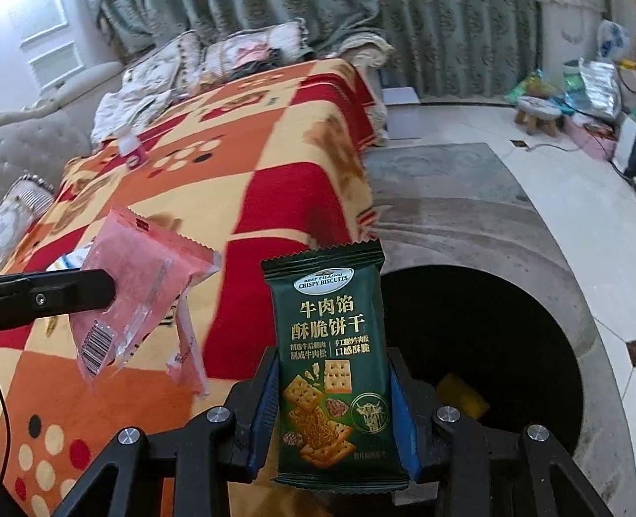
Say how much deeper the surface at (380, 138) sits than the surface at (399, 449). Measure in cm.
124.0cm
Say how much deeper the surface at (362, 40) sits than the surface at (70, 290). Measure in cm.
90.5cm
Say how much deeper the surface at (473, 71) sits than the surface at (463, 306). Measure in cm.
135.1cm
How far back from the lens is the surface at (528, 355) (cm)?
19.2cm
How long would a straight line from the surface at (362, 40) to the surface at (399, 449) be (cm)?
133.0cm
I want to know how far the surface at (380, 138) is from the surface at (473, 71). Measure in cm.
106.9cm
